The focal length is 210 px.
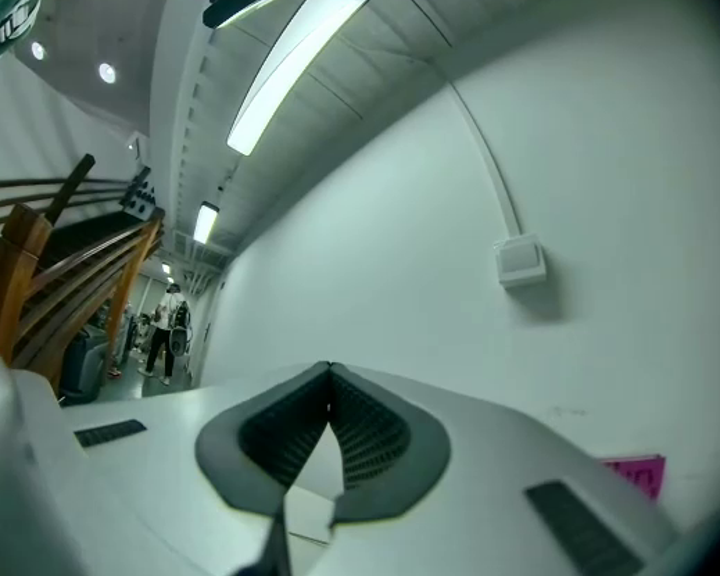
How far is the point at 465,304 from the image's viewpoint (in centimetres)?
43.4

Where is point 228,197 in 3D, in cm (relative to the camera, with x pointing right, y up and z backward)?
(-152.7, 104.2, -200.6)

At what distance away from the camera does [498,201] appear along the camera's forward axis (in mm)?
423

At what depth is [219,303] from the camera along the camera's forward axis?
8.507 feet

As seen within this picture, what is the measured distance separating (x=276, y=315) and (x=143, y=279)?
484.7cm

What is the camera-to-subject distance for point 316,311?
0.826 meters

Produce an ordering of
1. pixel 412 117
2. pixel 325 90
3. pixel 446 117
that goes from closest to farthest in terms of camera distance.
pixel 446 117 → pixel 412 117 → pixel 325 90

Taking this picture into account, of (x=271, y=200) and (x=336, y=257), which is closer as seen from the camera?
(x=336, y=257)

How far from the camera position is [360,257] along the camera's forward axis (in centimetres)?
73.4

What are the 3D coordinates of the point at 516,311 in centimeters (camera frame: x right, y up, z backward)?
(29.4, -4.9, -35.7)

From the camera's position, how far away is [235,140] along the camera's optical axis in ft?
3.154

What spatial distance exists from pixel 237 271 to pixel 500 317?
8.603 feet

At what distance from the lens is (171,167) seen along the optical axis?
1271 mm

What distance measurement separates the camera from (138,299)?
310.1cm

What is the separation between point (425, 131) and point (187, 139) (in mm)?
1984

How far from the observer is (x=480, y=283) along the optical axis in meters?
0.421

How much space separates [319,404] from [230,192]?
2553 mm

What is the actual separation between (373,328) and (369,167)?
2.353ft

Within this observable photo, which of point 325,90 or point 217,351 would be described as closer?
point 325,90

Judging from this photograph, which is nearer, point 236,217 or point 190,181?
point 190,181

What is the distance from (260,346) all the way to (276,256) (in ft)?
2.095

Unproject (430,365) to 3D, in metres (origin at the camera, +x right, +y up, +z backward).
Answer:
(0.155, -0.170, -0.448)

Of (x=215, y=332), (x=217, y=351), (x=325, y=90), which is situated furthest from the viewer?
(x=215, y=332)
